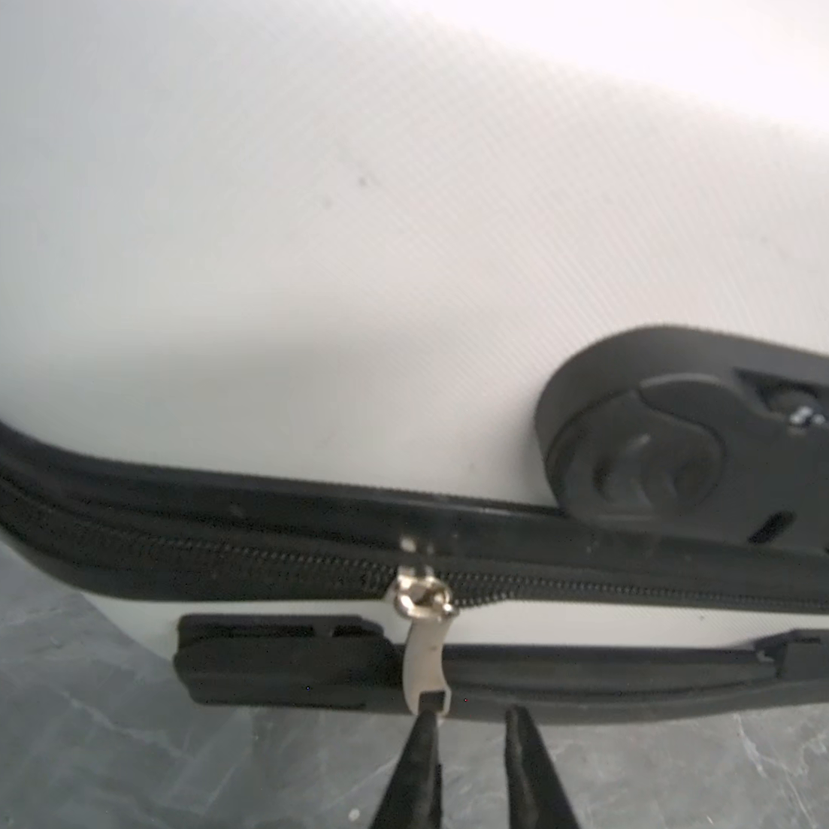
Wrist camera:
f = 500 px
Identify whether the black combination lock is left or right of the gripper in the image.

From what I can see, right.

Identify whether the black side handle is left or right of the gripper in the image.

From what I can see, right.

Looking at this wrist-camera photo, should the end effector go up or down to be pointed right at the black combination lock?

Up, as the camera sees it.

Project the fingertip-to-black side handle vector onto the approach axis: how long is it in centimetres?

Looks like 3.7 centimetres.

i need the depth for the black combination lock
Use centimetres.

The black combination lock sits about 7.6 centimetres away.

